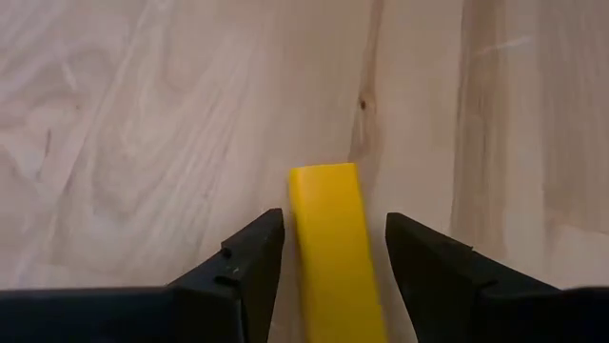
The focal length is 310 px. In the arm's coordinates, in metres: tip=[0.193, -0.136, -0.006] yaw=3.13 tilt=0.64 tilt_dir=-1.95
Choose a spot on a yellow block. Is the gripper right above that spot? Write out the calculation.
Yellow block: at (327, 249)
Spot straight below the gripper: (335, 228)
Offset right in the picture: about -0.004 m
Offset up in the picture: about -0.007 m
Picture right, in the arm's axes = (cos(yaw), sin(yaw)) = (cos(3.13), sin(3.13)) = (-1.000, 0.012)
Picture up, in the arm's axes = (-sin(yaw), cos(yaw)) = (-0.012, -1.000)
Move = offset right * picture right + offset up * picture up = -0.004 * (-1.000, 0.012) + (-0.007) * (-0.012, -1.000) = (0.004, 0.007) m
Target = tip + move = (0.193, -0.136) + (0.004, 0.007) = (0.197, -0.129) m
Distance to move = sqrt(0.004^2 + 0.007^2) = 0.008 m
Lined up (within 0.02 m)? 0.008 < 0.02, so yes
